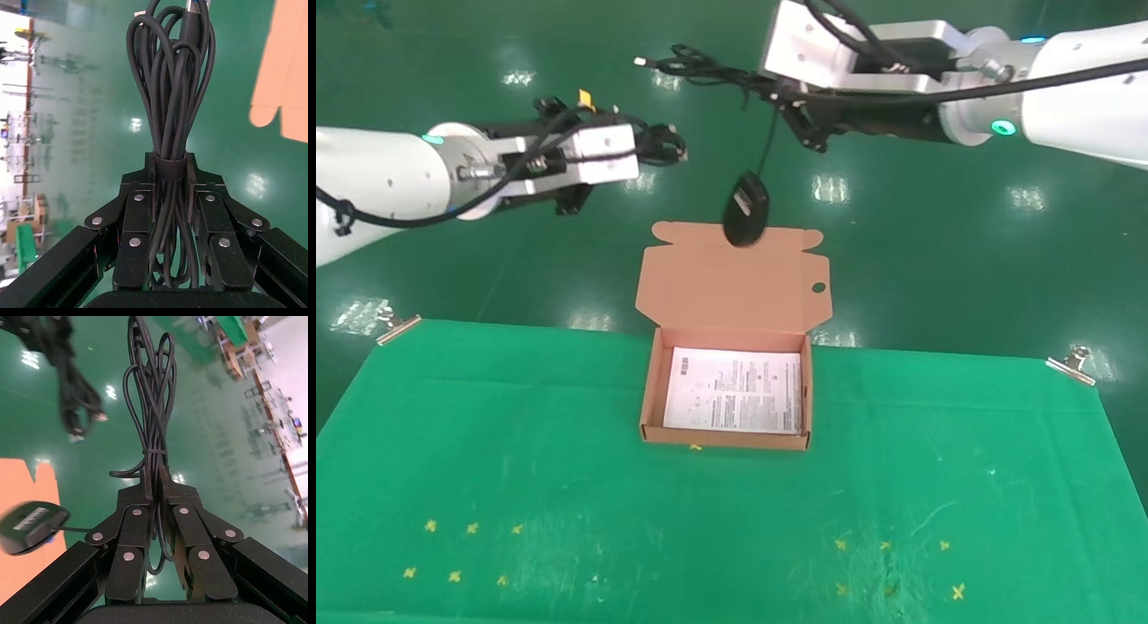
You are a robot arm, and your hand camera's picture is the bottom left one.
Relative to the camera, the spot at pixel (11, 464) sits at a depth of 54 centimeters.
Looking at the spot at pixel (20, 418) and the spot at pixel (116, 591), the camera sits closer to the spot at pixel (116, 591).
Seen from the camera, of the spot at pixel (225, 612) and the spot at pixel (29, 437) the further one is the spot at pixel (29, 437).
